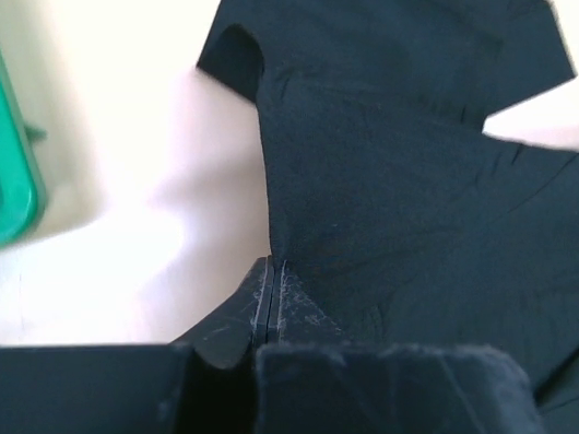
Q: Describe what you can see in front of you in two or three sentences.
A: A dark piece of fabric lies on a pale, shiny surface, covering much of the right side of the view. Part of a bright green object shows at the left edge. Your dark gripper is visible at the bottom, with its tip at the fabric's edge.
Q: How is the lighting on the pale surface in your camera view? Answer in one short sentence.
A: The pale surface is brightly lit, with some washed-out glare on it.
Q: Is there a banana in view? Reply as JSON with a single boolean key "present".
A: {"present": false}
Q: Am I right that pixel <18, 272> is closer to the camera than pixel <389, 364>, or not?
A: No
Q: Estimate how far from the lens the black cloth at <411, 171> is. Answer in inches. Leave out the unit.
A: 10
